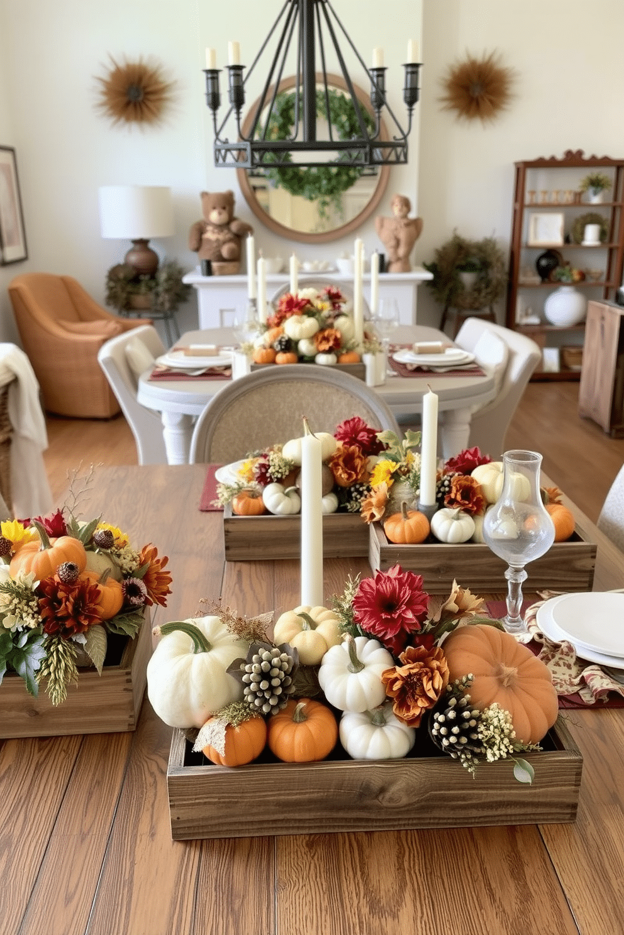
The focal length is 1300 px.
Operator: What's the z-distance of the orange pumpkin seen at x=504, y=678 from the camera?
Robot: 156 centimetres
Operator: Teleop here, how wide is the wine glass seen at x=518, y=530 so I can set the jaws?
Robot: 10 centimetres
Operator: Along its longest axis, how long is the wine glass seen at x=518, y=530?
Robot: 27 centimetres
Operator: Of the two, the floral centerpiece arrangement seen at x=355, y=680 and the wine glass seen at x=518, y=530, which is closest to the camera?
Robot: the floral centerpiece arrangement
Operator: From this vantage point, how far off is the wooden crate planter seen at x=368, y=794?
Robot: 154 centimetres
